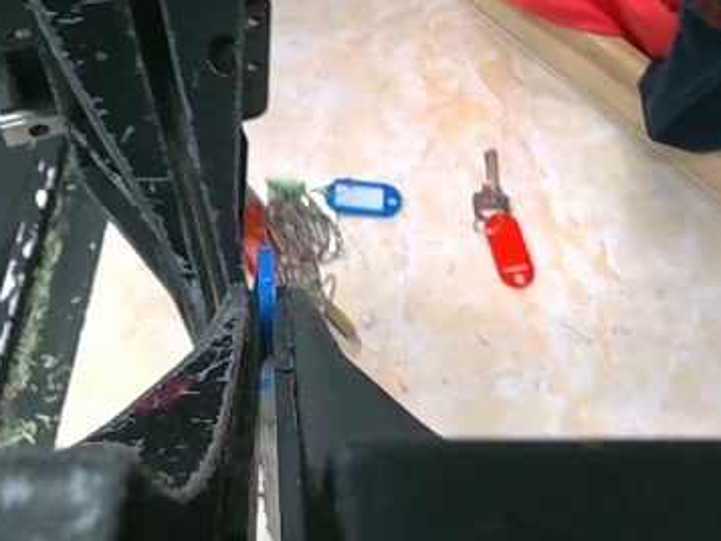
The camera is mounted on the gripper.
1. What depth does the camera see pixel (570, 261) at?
~49.2 cm
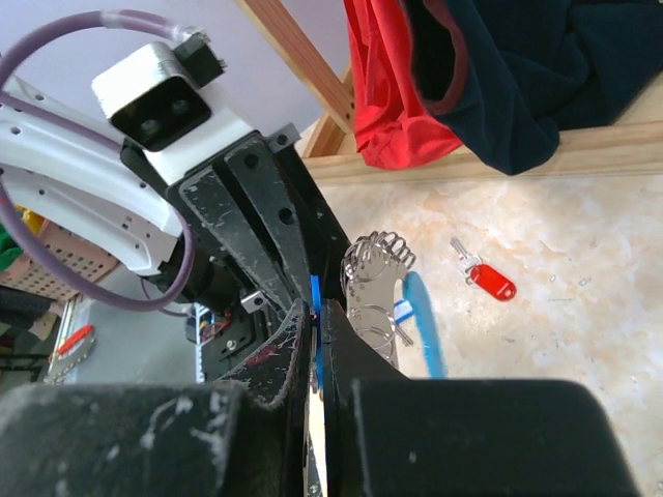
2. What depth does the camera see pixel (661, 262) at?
~32.3 cm
